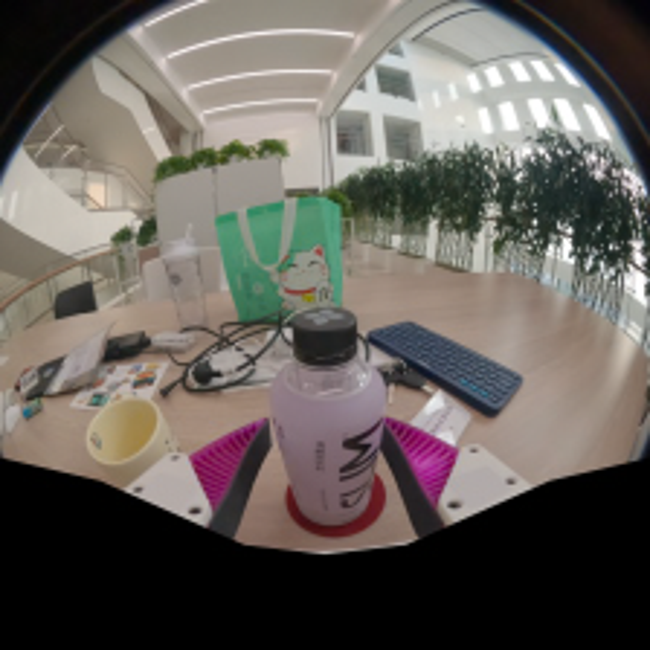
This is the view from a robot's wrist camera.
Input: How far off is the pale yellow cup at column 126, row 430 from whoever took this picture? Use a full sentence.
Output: The pale yellow cup at column 126, row 430 appears at a camera distance of 18.3 centimetres.
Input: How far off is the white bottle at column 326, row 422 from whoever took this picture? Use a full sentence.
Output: The white bottle at column 326, row 422 appears at a camera distance of 10.2 centimetres.
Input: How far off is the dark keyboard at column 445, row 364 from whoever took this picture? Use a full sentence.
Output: The dark keyboard at column 445, row 364 appears at a camera distance of 36.0 centimetres.
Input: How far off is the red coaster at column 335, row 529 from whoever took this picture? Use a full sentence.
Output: The red coaster at column 335, row 529 appears at a camera distance of 15.8 centimetres.
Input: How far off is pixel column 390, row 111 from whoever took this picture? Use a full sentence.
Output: Pixel column 390, row 111 appears at a camera distance of 470.6 centimetres.
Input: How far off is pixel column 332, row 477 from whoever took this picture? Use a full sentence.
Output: Pixel column 332, row 477 appears at a camera distance of 11.9 centimetres.
